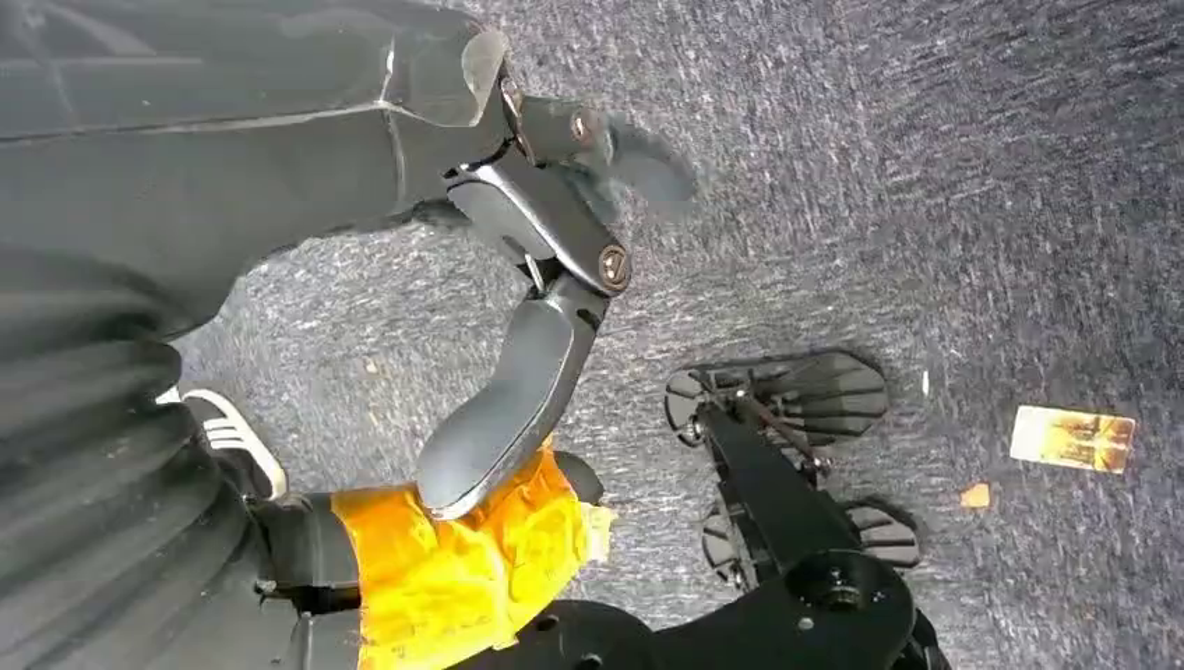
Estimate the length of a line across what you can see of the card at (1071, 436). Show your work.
Actual span: about 5.3 cm
Opposite edges: (1068, 467), (1075, 411)
Span in the image = sqrt((1075 - 1068)^2 + (467 - 411)^2) = 56 px
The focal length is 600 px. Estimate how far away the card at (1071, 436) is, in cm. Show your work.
Distance = focal length * actual span / span in the image = 600 * 5.3 / 56 = 56.8 cm
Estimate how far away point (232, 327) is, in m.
1.06
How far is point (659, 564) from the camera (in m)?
0.77
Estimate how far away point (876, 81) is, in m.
0.53
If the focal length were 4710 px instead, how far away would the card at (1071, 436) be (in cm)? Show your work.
Distance = focal length * actual span / span in the image = 4710 * 5.3 / 56 = 445.8 cm
